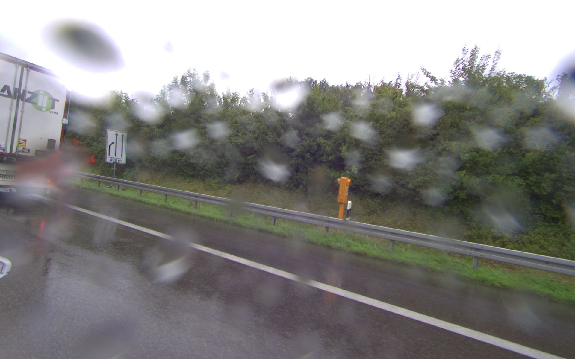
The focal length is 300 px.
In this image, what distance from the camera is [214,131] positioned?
57.7ft

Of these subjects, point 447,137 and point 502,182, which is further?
point 447,137

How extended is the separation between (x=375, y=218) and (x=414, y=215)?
153 cm

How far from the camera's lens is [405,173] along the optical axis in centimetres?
1176

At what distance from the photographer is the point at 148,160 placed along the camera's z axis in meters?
20.9

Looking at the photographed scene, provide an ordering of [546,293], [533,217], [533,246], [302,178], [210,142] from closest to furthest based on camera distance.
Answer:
[546,293]
[533,246]
[533,217]
[302,178]
[210,142]

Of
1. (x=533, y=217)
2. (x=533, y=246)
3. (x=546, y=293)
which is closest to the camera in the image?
(x=546, y=293)

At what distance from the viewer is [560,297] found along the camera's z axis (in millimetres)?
6028

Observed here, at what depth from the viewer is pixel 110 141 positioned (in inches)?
738

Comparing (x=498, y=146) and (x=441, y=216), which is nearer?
(x=498, y=146)

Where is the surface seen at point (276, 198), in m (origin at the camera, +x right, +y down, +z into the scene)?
(-0.60, 0.52, 14.78)

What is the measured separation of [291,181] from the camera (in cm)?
1505

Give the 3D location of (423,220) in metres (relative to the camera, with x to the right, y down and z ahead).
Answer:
(5.14, 1.23, 11.32)

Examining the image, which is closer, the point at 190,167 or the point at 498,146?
the point at 498,146

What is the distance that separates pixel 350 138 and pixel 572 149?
23.8 feet

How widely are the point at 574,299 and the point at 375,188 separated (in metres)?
7.30

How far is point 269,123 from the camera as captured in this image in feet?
50.6

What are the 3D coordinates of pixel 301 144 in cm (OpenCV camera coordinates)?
(61, -199, 1419)

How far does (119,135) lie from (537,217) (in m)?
21.8

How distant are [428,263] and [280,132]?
11501 mm

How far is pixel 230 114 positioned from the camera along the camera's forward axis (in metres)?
17.9

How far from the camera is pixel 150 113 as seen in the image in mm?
23689

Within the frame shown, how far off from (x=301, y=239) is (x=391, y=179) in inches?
202
